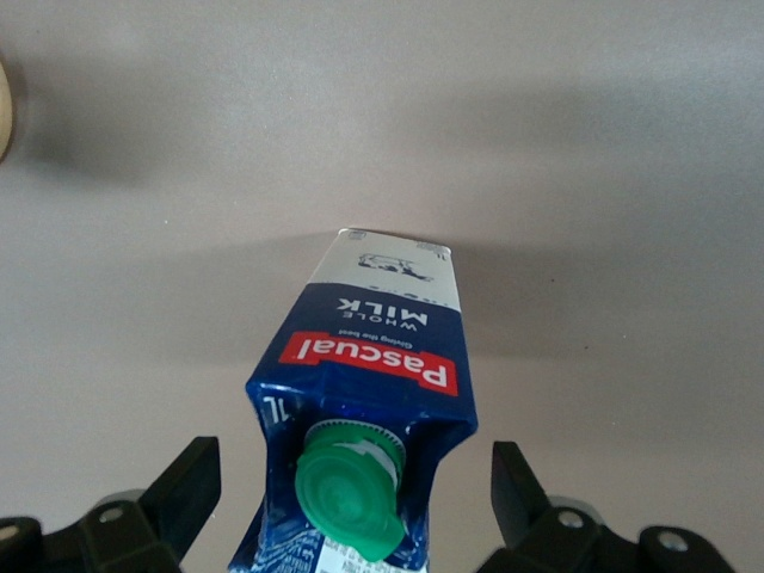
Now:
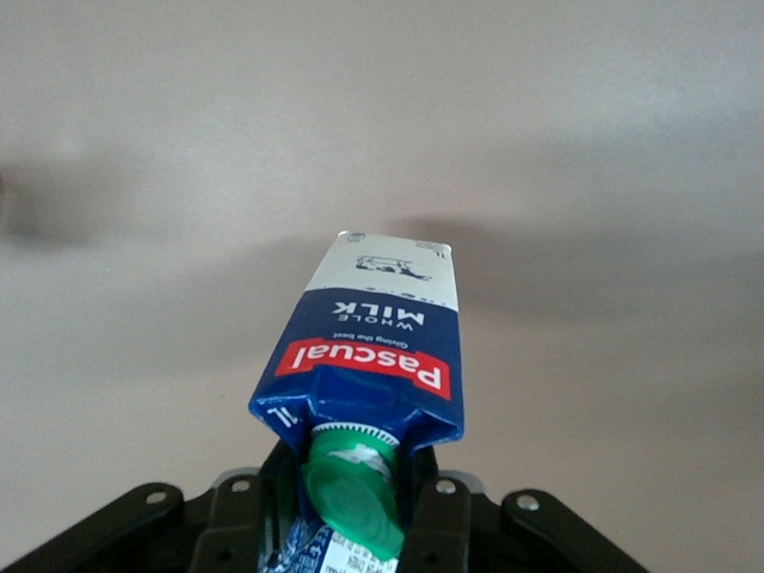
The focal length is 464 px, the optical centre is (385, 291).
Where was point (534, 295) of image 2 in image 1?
[741, 314]
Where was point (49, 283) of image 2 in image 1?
[85, 233]
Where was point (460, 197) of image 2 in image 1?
[677, 172]
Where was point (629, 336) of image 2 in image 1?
out of view
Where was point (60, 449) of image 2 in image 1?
[89, 437]
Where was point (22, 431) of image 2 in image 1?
[42, 412]
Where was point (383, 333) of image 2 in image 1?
moved
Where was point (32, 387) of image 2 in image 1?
[58, 362]
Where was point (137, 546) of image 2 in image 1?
on the gripper
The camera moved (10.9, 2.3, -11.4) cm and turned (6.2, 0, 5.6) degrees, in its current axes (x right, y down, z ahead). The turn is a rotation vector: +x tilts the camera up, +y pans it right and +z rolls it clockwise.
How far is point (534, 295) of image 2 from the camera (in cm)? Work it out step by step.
Match in image 1: (741, 314)
Lens distortion: small
Corrected for the turn = (741, 314) rotated by (-6.2, 0, -5.6) degrees = (747, 329)
Shift in x = 747 - 534 = 213 px
Pixels from centre = 747 - 385 = 362 px
Depth = (focal length × move right - pixels from centre × move ahead) / shift = (464 × 10.9 - 362 × (-11.4)) / 213 = (5057.6 - (-4126.8)) / 213 = 9184.4 / 213 = 43.1 cm
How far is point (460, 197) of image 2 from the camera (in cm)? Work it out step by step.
Match in image 1: (677, 172)
Lens distortion: small
Corrected for the turn = (677, 172) rotated by (-6.2, 0, -5.6) degrees = (660, 197)
Shift in x = 660 - 460 = 200 px
Pixels from centre = 660 - 385 = 275 px
Depth = (focal length × move right - pixels from centre × move ahead) / shift = (464 × 10.9 - 275 × (-11.4)) / 200 = (5057.6 - (-3135)) / 200 = 8192.6 / 200 = 41.0 cm
